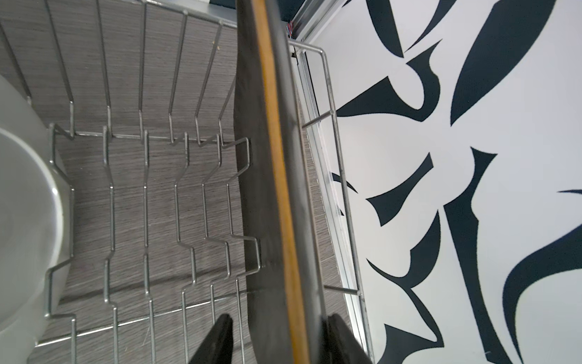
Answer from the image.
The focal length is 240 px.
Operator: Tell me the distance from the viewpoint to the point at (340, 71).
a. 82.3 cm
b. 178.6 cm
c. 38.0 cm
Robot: c.
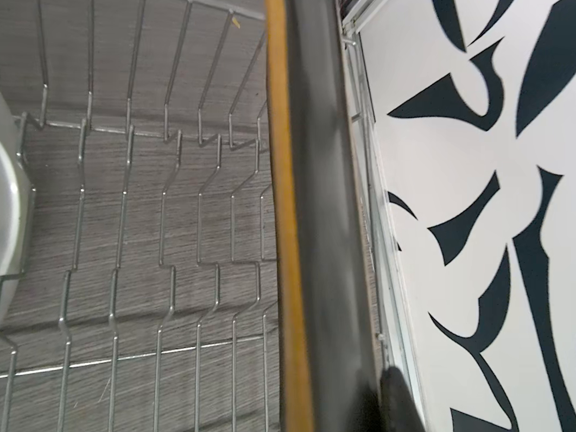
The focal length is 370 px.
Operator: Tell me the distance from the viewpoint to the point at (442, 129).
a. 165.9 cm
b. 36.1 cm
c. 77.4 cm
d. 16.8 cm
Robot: b.
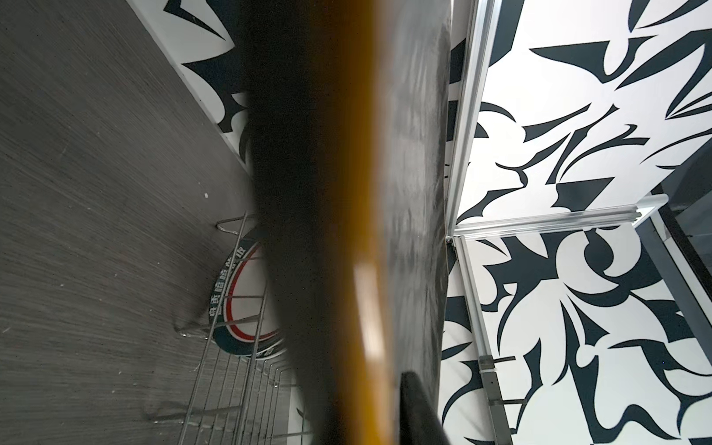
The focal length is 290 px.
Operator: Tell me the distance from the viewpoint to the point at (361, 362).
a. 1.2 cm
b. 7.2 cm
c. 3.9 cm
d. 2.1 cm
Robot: b.
